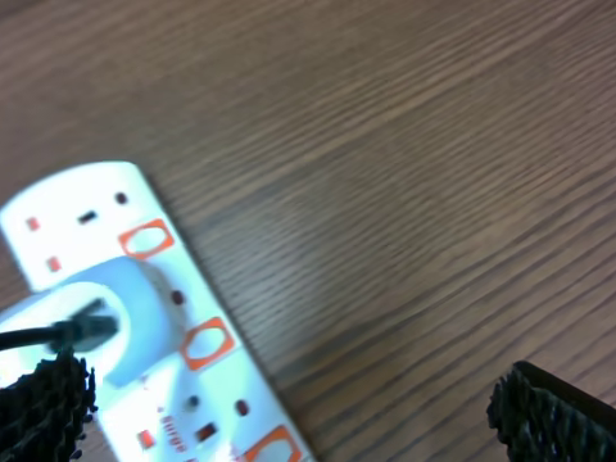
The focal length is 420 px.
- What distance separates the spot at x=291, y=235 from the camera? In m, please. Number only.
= 0.21
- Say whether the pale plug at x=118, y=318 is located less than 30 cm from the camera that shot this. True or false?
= True.
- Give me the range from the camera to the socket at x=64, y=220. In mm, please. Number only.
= 186
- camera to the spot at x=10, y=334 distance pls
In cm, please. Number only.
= 13
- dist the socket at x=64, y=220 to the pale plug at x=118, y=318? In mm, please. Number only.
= 70
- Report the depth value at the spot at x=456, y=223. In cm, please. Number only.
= 22
